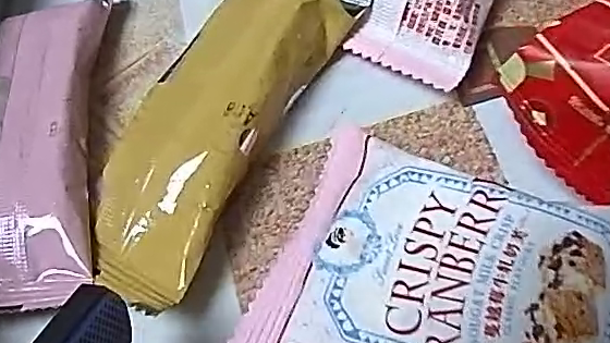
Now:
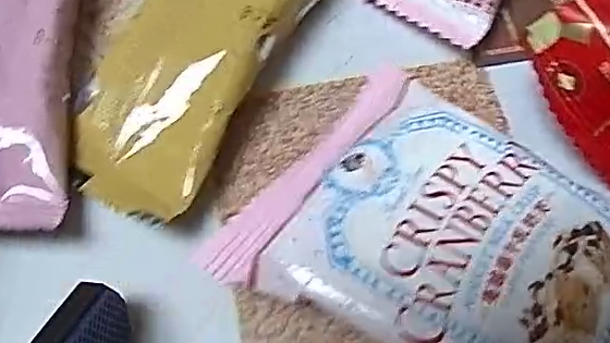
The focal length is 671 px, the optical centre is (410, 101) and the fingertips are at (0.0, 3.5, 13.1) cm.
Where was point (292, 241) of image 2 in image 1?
[303, 326]
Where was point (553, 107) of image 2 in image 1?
[531, 142]
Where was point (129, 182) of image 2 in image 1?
[134, 276]
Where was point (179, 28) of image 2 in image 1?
[170, 129]
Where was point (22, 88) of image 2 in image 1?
[44, 178]
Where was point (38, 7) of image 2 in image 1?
[50, 100]
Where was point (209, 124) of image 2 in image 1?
[196, 222]
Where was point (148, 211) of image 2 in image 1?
[149, 304]
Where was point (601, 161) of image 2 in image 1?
[586, 187]
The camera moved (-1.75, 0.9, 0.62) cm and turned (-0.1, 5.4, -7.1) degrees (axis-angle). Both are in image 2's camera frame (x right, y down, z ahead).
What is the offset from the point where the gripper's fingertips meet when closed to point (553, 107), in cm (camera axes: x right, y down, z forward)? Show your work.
Match in image 1: (531, 142)
Lens distortion: small
With the camera's turn undone = (531, 142) rotated by (0.1, -5.4, 7.1) degrees = (461, 151)
Disparity in x = 461 - 553 = -92 px
Pixels from centre = 461 - 410 = 51 px
Depth = (focal length * move right - pixels from centre * move ahead) / disparity = (671 * (-1.75) - 51 * 0.62) / (-92) = (-1174.25 - 31.62) / (-92) = -1205.87 / (-92) = 13.1 cm
Right of the camera = (x - centre x) * depth / focal length = (553 - 410) * 13.1 / 671 = 2.8 cm
Down from the camera = (y - centre y) * depth / focal length = (107 - 101) * 13.1 / 671 = 0.1 cm
From the fingertips = (right, down, depth) - fingertips = (2.8, 0.1, 13.1) - (0.0, 3.5, 13.1) = (2.8, -3.4, 0.0) cm
Between the fingers? no
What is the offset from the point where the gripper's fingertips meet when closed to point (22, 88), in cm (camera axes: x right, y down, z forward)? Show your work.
Match in image 1: (44, 178)
Lens distortion: large, but it has little effect on this depth
With the camera's turn undone = (44, 178) rotated by (0.1, -5.4, 7.1) degrees = (-50, 129)
Disparity in x = -50 - 22 = -72 px
Pixels from centre = -50 - 410 = -460 px
Depth = (focal length * move right - pixels from centre * move ahead) / disparity = (671 * (-1.75) - (-460) * 0.62) / (-72) = (-1174.25 - (-285.2)) / (-72) = -889.05 / (-72) = 12.3 cm
Right of the camera ~ -8.1 cm
Down from the camera ~ -0.3 cm
From the fingertips = (right, down, depth) - fingertips = (-8.1, -0.3, 12.3) - (0.0, 3.5, 13.1) = (-8.1, -3.8, -0.8) cm
Between the fingers? no
